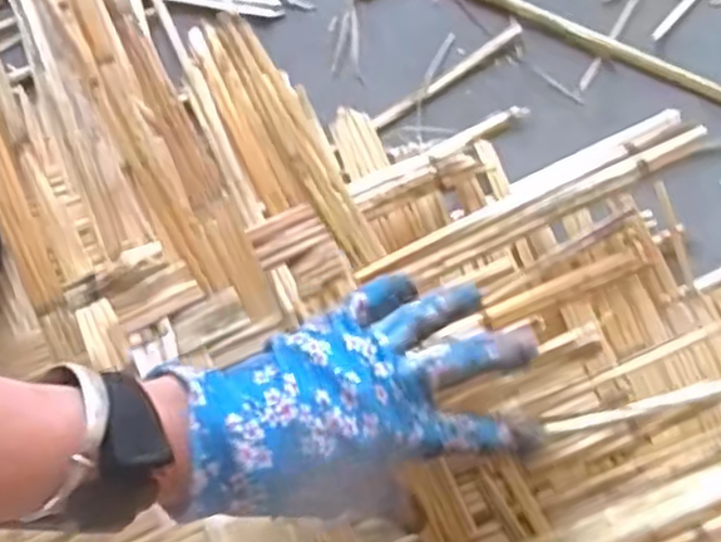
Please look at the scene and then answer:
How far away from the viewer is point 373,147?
506mm

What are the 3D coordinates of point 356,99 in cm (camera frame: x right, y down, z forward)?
(-0.2, -10.4, 51.5)

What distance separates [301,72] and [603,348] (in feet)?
0.80

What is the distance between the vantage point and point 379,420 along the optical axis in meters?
0.37

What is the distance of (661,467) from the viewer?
1.492 ft

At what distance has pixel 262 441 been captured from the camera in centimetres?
35.9

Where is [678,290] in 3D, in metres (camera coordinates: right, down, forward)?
(0.181, 0.011, 0.483)

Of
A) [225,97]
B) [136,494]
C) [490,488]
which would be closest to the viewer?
[136,494]

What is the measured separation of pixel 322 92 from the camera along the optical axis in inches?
20.26

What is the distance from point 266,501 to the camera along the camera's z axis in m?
0.37

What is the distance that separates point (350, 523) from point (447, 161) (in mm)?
204

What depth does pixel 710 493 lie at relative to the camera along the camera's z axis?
1.403ft

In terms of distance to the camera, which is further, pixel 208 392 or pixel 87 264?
pixel 87 264

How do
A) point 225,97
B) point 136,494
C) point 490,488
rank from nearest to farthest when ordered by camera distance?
point 136,494 → point 490,488 → point 225,97

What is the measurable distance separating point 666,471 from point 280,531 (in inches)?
8.23

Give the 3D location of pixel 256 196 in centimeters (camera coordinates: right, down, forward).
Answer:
(-5.9, -4.2, 48.5)

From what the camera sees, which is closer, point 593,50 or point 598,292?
point 598,292

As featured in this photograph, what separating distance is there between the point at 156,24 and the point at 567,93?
10.07 inches

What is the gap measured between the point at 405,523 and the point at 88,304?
214 mm

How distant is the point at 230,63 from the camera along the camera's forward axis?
0.51 meters

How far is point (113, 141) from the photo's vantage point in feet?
1.67

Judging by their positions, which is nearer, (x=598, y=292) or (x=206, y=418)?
(x=206, y=418)

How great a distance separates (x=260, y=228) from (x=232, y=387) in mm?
130
